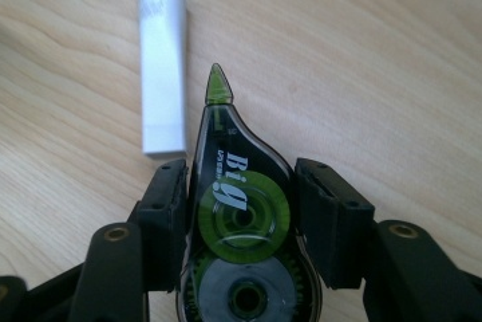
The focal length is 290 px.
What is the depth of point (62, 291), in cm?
6.1
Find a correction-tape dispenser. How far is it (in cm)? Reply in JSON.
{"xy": [238, 222], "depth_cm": 8.8}
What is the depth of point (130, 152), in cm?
14.4
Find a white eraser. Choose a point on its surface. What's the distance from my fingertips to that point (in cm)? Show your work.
Where the fingertips would meet: pixel (239, 177), depth ≈ 11.2 cm
White eraser: pixel (162, 74), depth ≈ 13.0 cm
Forward = object depth - fingertip depth = 13.0 - 11.2 = 1.8 cm
Right of the fingertips ≈ -3.3 cm
Down from the fingertips ≈ -4.5 cm
Distance = √(forward² + right² + down²) = √(1.8² + (-3.3)² + (-4.5)²) = 5.9 cm
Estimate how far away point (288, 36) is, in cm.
15.7
